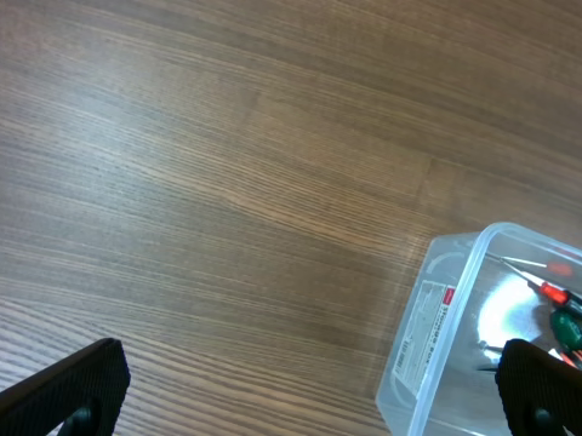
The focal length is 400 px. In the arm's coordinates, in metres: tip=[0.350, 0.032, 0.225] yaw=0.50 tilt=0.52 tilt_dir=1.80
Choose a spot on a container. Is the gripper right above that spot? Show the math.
Container: pixel (421, 401)
Where the gripper would land: (270, 271)
Offset right in the picture ≈ 0.092 m
Offset up in the picture ≈ -0.074 m
Picture right, in the arm's axes = (cos(yaw), sin(yaw)) = (cos(0.50), sin(0.50)) = (0.878, 0.479)
Picture up, in the arm's axes = (-sin(yaw), cos(yaw)) = (-0.479, 0.878)
Move = offset right × picture right + offset up × picture up = 0.092 × (0.878, 0.479) + (-0.074) × (-0.479, 0.878) = (0.116, -0.021) m
Goal = tip + move = (0.350, 0.032) + (0.116, -0.021) = (0.466, 0.011) m
Length of the move = √(0.116² + (-0.021)²) = 0.118 m
Lined up (within 0.02 m)? 0.118 ≥ 0.02, so no
